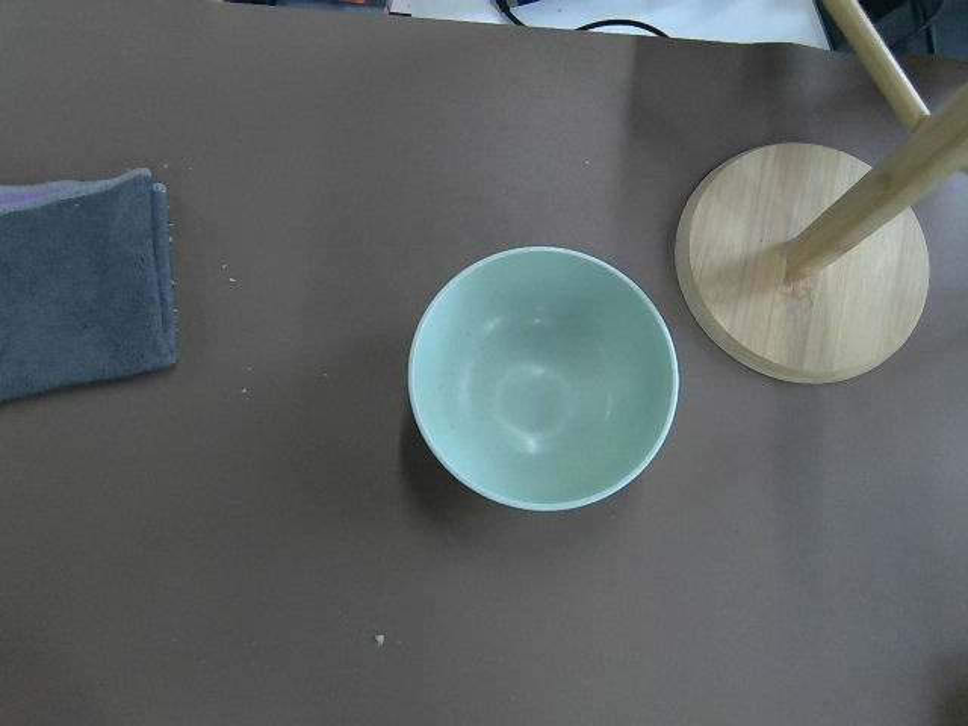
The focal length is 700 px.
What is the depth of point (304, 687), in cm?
36.4
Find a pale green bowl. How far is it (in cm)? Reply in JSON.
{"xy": [546, 374], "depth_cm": 39.3}
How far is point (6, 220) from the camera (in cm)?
41.0
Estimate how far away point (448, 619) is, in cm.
37.4
